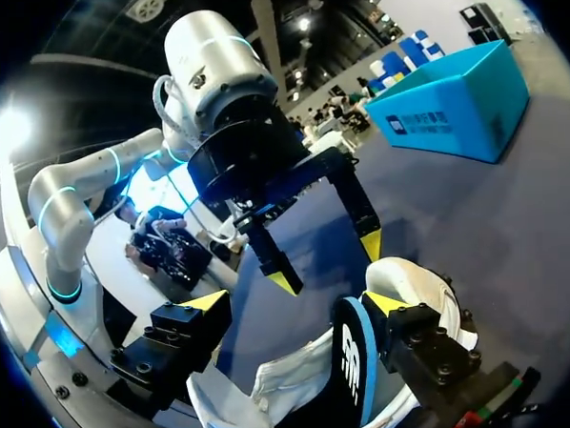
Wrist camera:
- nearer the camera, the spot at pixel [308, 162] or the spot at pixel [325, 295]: The spot at pixel [308, 162]
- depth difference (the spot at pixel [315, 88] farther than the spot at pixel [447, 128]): 600.5 cm
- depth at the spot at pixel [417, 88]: 23.2 cm
